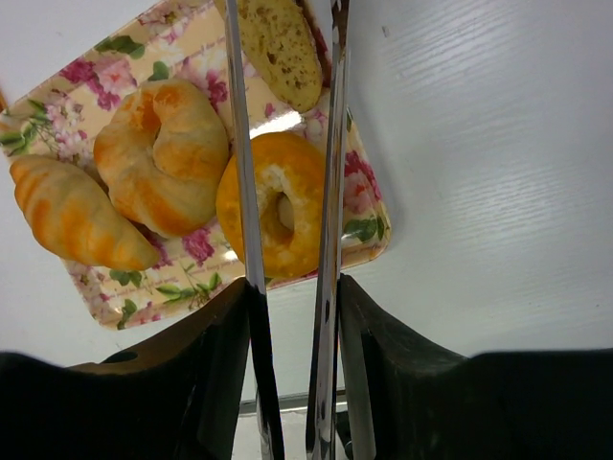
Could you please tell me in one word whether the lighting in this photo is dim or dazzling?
Dim

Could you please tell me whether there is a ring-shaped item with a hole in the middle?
Yes, there is.

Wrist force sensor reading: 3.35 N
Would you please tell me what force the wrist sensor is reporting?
3.35 N

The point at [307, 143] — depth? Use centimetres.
Maybe 24.2 cm.

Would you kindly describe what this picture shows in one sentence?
A gripper with two shiny metal fingers reaches over a floral tray holding several bread-like items on a pale grey surface.

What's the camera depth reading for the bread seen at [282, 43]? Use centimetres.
21.6 cm or so.

